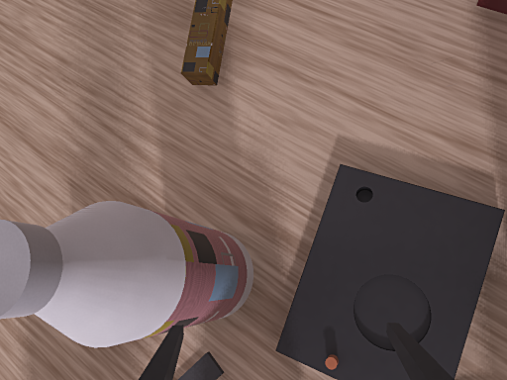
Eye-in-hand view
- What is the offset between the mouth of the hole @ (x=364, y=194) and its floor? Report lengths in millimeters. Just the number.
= 10
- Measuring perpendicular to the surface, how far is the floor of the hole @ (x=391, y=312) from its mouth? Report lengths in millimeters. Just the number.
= 4
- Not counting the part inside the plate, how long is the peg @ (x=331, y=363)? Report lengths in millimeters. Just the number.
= 9
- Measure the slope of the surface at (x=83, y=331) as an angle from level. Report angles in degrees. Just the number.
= 63
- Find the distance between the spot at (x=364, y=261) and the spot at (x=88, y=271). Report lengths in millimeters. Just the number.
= 164
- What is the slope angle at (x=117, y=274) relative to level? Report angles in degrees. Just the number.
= 63
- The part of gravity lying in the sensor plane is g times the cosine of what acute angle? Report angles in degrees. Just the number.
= 69
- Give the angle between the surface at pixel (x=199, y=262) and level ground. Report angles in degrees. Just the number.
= 90
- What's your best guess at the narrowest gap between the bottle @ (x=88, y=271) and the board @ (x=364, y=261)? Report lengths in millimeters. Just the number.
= 31
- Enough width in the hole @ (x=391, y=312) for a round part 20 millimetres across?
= yes
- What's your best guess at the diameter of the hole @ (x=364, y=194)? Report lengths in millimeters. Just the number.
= 10
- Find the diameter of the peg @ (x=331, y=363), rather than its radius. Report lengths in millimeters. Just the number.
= 7
